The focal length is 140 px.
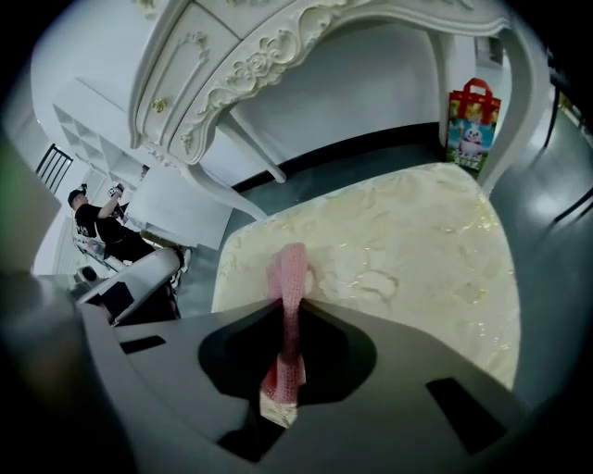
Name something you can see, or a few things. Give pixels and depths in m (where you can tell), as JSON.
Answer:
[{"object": "cloth", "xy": [290, 274], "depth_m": 0.101}, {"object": "red gift bag", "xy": [473, 115]}, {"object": "seat", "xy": [417, 242], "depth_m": 0.076}, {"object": "person", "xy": [101, 228]}]

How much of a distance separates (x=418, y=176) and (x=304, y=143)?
0.753 metres

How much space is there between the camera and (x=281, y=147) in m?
0.749

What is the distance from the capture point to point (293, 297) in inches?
3.76

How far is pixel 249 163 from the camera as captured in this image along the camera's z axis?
35.42 inches

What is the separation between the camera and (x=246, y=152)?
2.283 ft

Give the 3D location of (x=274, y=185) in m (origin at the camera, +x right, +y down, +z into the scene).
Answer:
(-0.142, -0.336, 0.979)

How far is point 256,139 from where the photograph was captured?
0.714 meters

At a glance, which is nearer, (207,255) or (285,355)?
(285,355)

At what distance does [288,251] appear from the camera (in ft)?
0.361

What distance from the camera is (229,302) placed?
6.09 inches

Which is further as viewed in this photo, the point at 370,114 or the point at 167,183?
the point at 167,183

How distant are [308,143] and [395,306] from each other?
0.814 meters

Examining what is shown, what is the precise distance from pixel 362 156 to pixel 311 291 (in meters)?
0.777

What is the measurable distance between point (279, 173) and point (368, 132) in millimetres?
553

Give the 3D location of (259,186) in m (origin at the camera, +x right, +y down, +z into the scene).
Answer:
(-0.281, -0.372, 1.095)

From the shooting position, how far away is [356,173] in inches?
24.88

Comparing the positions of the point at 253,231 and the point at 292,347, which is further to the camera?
the point at 253,231
